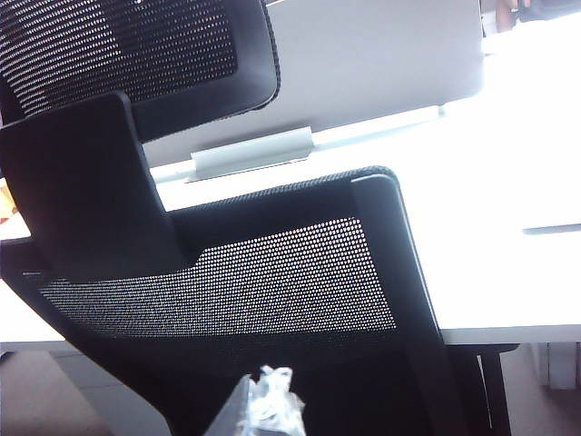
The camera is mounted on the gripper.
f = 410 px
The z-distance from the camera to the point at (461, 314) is 454 mm.
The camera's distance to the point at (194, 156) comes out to 1163 mm.
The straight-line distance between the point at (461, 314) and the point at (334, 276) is 178 mm.
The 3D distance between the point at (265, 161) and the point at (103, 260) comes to 726 mm.
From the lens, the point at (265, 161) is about 1087 mm away.
